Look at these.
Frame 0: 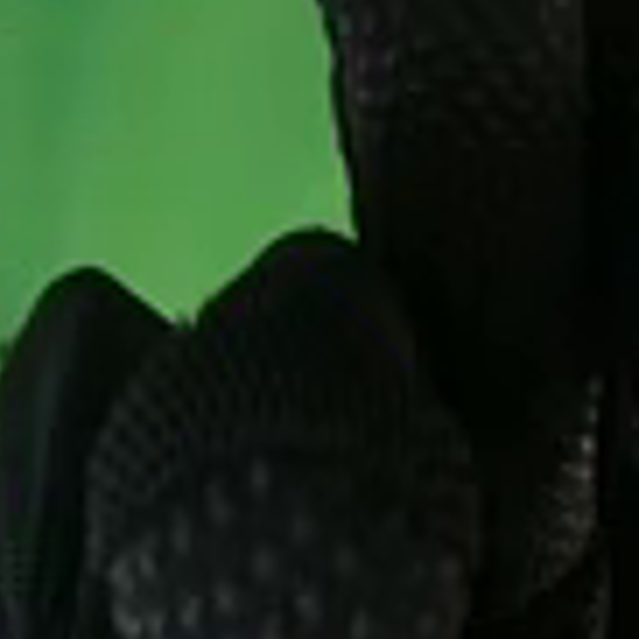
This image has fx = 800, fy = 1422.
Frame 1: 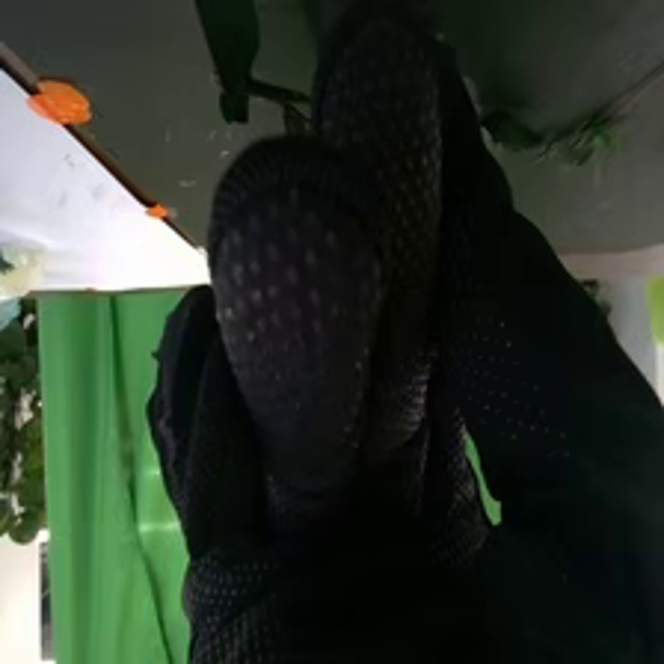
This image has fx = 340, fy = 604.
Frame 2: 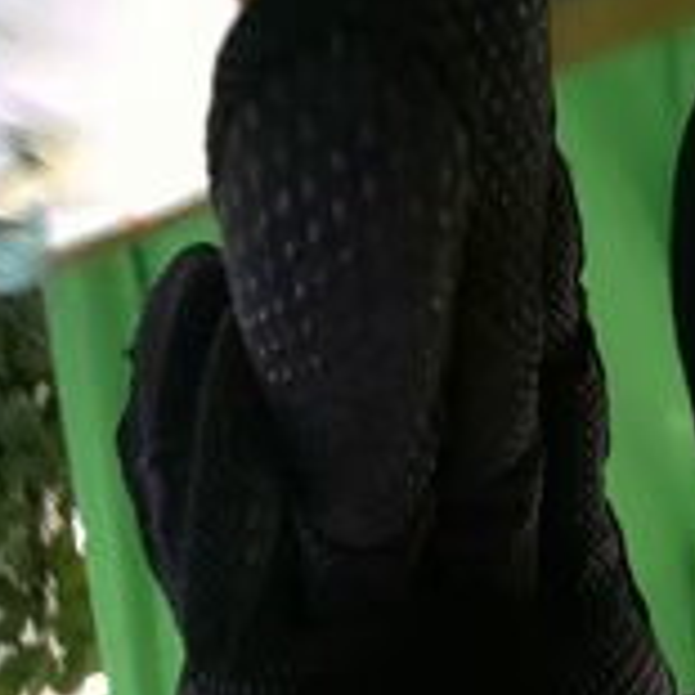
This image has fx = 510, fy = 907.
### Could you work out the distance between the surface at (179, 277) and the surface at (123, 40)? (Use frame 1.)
Roughly 0.9 feet.

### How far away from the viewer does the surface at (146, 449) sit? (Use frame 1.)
I'd say 4.1 feet.

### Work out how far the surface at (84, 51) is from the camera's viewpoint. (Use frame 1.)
0.3 feet from the camera.

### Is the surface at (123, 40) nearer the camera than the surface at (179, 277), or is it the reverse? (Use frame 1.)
Going with the surface at (123, 40).

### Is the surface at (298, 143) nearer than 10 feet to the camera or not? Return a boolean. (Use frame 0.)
True

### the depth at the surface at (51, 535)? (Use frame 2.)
Its depth is about 9.8 feet.

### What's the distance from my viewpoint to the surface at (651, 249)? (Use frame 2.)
3.6 feet, roughly.

